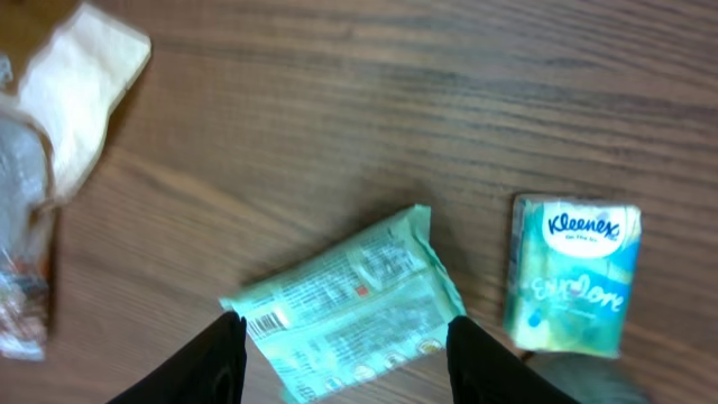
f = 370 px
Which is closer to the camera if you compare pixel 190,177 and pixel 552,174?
pixel 552,174

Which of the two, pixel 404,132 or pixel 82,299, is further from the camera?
pixel 82,299

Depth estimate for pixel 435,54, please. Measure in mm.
183 millimetres

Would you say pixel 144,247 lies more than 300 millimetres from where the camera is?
no

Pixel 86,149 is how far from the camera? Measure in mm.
200 millimetres

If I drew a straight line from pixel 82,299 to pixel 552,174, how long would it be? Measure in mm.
302 millimetres

